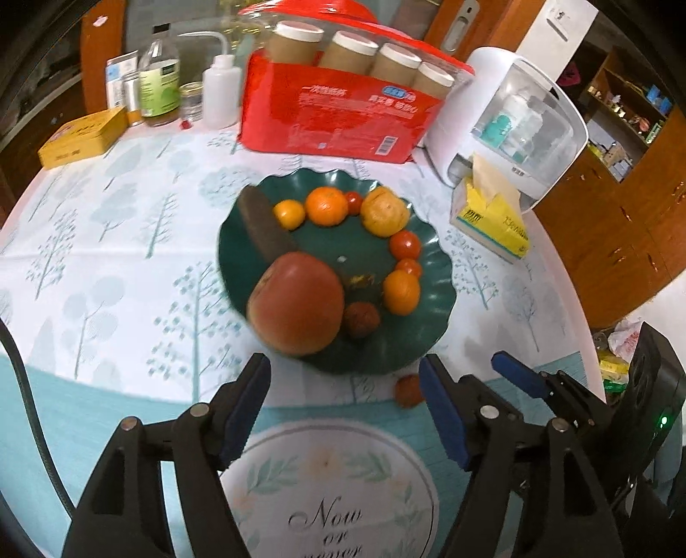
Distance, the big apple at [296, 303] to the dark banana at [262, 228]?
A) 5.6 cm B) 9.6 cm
B
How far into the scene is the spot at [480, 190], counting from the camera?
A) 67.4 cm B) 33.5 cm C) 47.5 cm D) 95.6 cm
B
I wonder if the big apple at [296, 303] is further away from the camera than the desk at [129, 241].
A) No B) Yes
A
